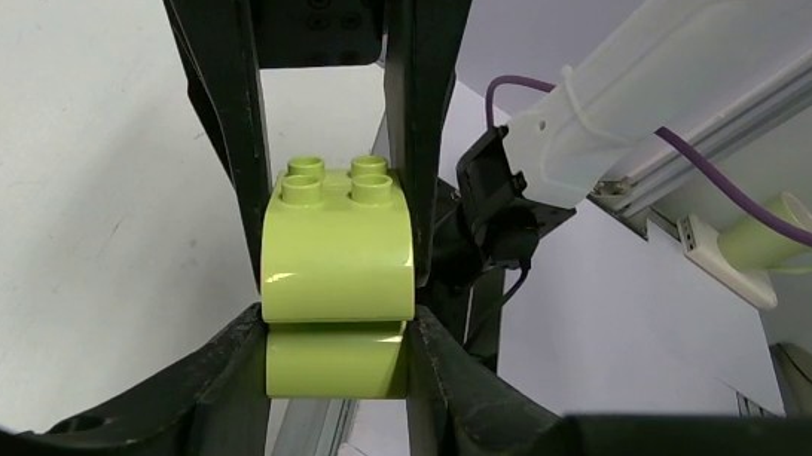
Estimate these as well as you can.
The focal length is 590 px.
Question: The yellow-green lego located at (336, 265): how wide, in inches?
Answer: 1.2 inches.

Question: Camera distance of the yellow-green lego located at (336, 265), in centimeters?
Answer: 12.2 centimeters.

